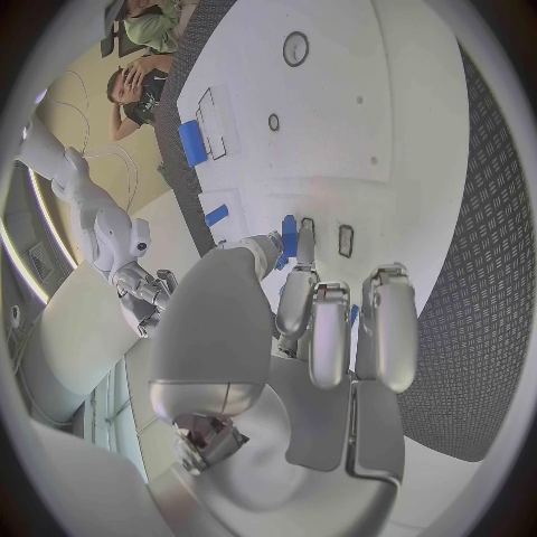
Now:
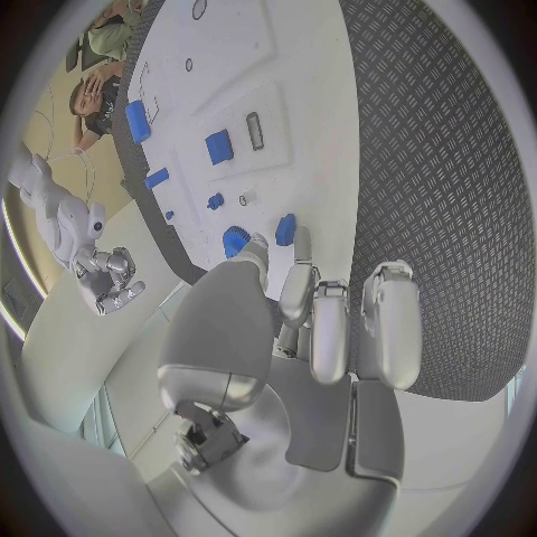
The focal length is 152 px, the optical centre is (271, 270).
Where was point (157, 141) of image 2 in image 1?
[215, 173]
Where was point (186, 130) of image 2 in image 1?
[257, 185]
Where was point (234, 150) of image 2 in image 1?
[316, 239]
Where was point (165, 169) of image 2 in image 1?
[224, 206]
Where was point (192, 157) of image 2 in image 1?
[262, 213]
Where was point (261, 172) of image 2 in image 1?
[339, 269]
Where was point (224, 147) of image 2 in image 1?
[309, 238]
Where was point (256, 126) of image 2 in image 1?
[348, 237]
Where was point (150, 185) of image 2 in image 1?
[210, 224]
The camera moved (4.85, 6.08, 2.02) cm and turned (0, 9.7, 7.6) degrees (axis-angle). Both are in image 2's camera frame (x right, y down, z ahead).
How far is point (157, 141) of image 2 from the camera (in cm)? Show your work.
Same point in image 1: (215, 173)
Lens distortion: too large to triangulate
Estimated depth ≈ 17.6 cm
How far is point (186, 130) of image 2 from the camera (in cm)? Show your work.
Same point in image 1: (257, 185)
Lens distortion: too large to triangulate
Estimated depth ≈ 13.5 cm
